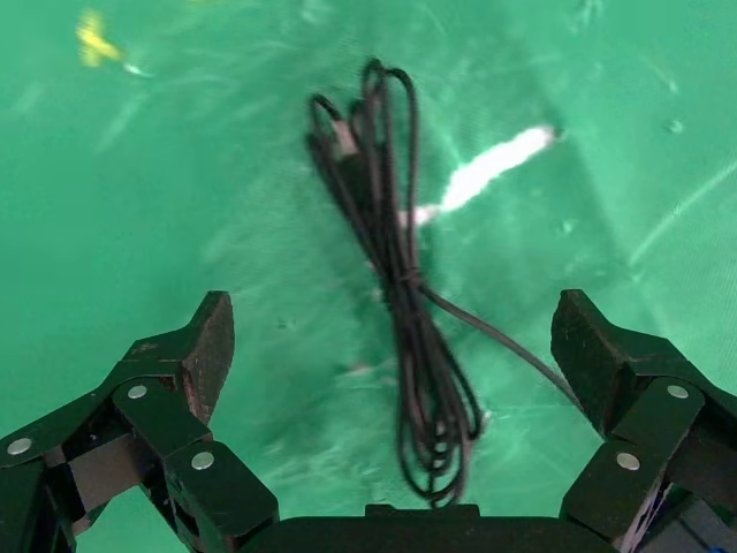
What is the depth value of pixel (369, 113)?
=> 18.8 cm
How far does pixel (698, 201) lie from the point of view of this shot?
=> 20.7 cm
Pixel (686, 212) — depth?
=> 20.7 cm
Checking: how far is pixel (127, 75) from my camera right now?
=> 18.4 cm
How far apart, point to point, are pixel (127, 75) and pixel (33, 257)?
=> 7.5 cm
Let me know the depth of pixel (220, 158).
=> 18.8 cm
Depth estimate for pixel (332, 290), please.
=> 19.3 cm
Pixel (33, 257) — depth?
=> 18.1 cm
